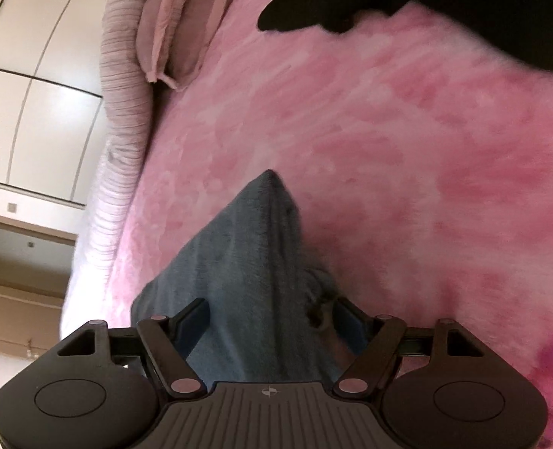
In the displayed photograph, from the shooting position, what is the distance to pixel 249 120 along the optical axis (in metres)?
0.307

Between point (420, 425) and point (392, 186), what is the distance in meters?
0.131

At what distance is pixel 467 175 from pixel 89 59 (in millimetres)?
2022

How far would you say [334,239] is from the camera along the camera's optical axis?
0.178 m

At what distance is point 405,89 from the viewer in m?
0.151

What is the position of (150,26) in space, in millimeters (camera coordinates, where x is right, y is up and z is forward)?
(-256, 414, 447)

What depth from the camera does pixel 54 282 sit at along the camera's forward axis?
245.6 cm

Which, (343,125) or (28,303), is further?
(28,303)

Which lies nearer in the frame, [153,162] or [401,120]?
[401,120]

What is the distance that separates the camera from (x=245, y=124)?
12.37 inches

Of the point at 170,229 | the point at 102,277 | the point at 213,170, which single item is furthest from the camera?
the point at 102,277

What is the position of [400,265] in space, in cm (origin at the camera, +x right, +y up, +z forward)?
(6.4, -2.0, 13.7)

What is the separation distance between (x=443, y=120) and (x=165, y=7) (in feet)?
1.867

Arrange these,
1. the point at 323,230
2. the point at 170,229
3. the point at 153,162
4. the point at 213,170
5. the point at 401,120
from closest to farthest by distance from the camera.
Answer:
the point at 401,120 → the point at 323,230 → the point at 213,170 → the point at 170,229 → the point at 153,162

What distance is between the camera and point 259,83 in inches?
12.17

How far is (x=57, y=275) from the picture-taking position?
2.556 metres

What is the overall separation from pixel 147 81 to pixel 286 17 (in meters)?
0.443

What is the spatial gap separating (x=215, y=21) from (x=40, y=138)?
1.728 meters

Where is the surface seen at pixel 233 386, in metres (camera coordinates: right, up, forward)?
(-0.010, -0.037, 0.058)

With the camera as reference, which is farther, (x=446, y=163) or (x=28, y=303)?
(x=28, y=303)

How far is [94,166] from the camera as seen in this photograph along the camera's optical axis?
5.575 ft

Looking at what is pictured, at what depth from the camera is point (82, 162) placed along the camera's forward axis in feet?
5.367

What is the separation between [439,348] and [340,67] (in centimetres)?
21.2
